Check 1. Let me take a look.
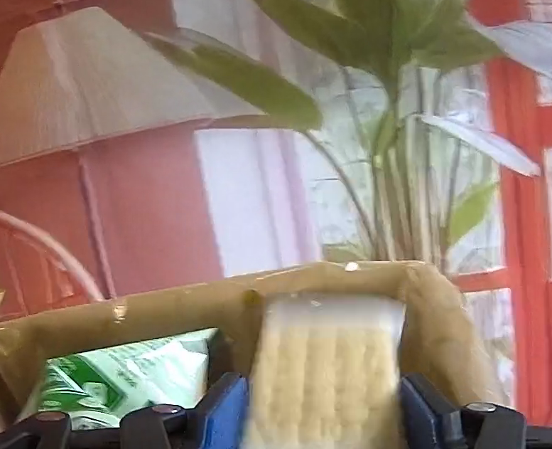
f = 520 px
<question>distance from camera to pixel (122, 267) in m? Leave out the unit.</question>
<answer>0.474</answer>
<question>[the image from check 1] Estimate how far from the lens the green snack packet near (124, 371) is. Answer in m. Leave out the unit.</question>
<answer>0.233</answer>
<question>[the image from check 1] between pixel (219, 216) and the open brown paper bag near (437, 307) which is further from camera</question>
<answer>pixel (219, 216)</answer>
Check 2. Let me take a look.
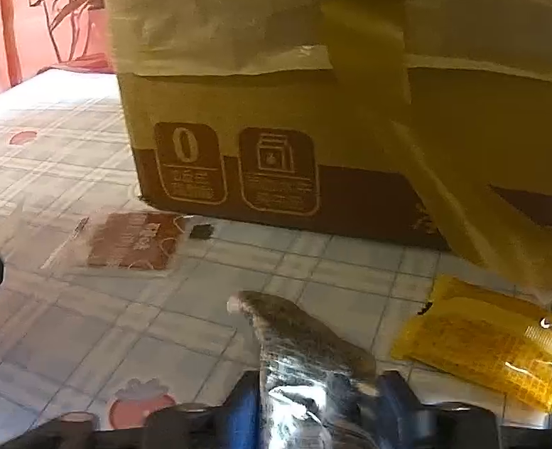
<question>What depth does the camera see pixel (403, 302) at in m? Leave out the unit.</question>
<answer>0.205</answer>
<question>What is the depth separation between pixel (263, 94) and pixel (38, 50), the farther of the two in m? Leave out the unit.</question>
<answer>0.376</answer>
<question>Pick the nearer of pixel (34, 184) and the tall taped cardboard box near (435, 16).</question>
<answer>tall taped cardboard box near (435, 16)</answer>
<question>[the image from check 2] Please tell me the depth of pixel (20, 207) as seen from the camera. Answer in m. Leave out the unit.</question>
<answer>0.296</answer>
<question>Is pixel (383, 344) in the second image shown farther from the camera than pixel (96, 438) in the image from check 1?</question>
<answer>Yes</answer>
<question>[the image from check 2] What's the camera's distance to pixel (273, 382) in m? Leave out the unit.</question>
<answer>0.123</answer>
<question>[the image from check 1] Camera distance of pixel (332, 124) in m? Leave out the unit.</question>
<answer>0.466</answer>
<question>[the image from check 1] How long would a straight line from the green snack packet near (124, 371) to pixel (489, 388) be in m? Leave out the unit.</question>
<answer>0.161</answer>
